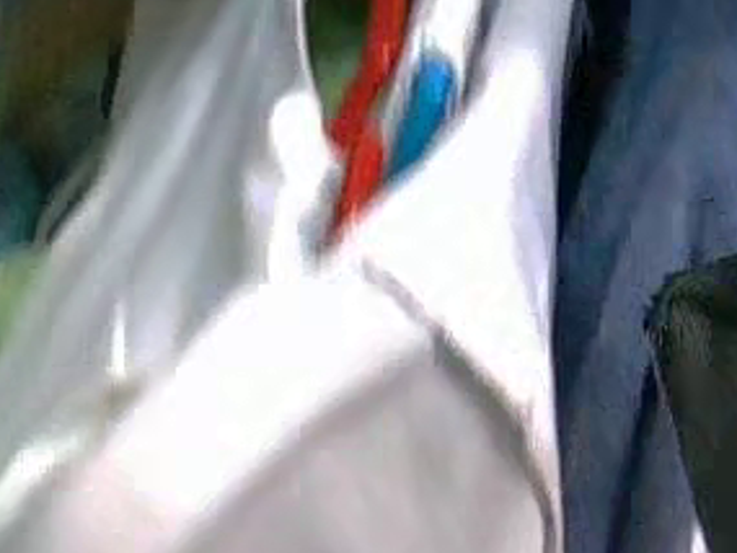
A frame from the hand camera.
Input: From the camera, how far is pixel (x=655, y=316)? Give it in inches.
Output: 4.4 in
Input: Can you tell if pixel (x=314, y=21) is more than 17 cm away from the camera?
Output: Yes
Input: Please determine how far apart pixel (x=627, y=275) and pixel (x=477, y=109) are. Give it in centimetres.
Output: 3.5 cm
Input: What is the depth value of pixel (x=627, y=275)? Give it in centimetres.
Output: 17.4 cm
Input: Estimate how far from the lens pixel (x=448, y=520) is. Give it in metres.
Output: 0.154 m
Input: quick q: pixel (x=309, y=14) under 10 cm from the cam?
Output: No
